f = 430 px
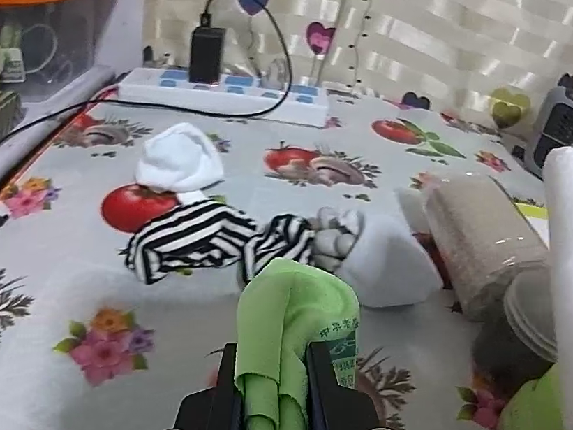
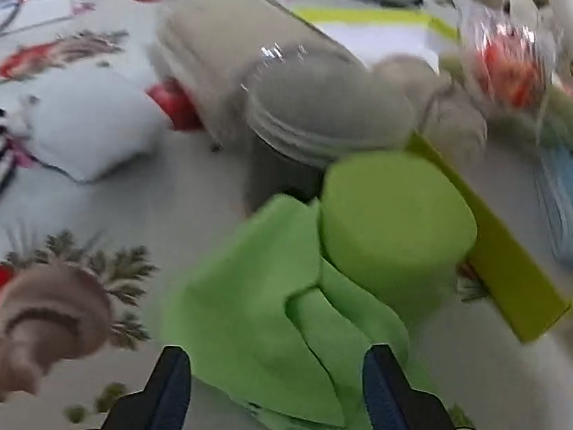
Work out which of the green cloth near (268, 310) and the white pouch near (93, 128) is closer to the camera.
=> the green cloth
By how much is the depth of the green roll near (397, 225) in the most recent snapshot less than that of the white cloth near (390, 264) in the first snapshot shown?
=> 14.5 centimetres
